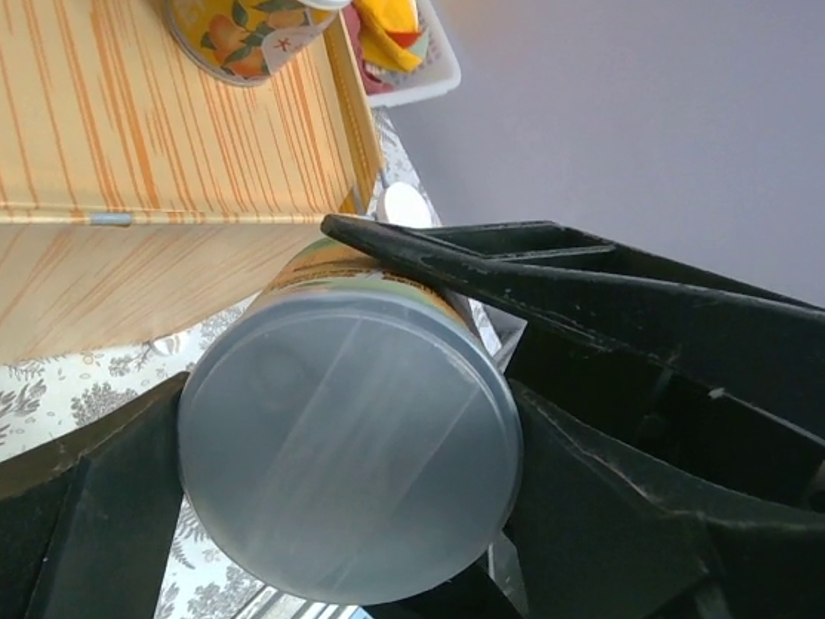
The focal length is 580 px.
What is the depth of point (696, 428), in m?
0.147
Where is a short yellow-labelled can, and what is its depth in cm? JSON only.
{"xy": [351, 470], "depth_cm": 11.8}
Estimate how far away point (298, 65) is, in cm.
31.7
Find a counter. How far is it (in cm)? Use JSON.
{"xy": [71, 116], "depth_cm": 21.8}
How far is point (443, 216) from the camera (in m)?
0.909
